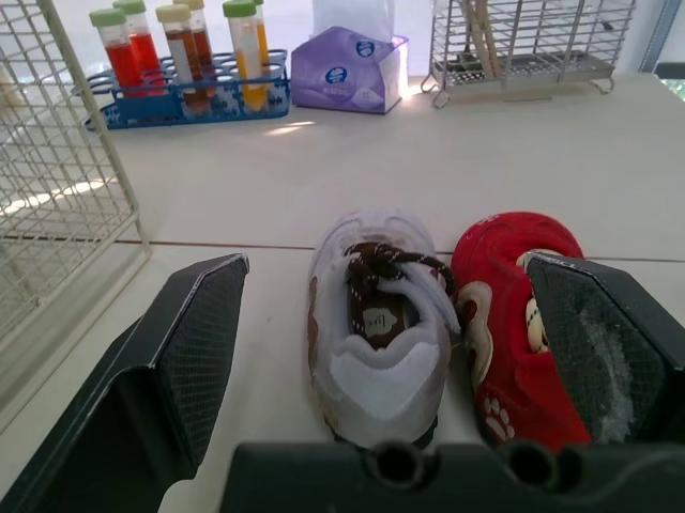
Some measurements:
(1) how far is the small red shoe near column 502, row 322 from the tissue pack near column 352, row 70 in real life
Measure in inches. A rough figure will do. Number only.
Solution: 16
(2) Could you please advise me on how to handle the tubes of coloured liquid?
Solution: Please hold them gently and keep them upright so that nothing breaks or spills.
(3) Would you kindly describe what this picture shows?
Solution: A black two-jawed gripper is over a white surface with a white shoe and a red shoe, while a blue rack of capped tubes, a purple pack and wire baskets or racks sit around them.
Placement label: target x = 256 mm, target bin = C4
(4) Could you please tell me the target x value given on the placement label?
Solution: The target x value on the label is 256 mm.
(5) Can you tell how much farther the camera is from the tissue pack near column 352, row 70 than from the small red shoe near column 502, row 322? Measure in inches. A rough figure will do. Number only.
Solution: 12
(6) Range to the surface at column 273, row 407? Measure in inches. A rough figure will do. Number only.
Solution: 8
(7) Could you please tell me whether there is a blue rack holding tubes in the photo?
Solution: Yes, there is.
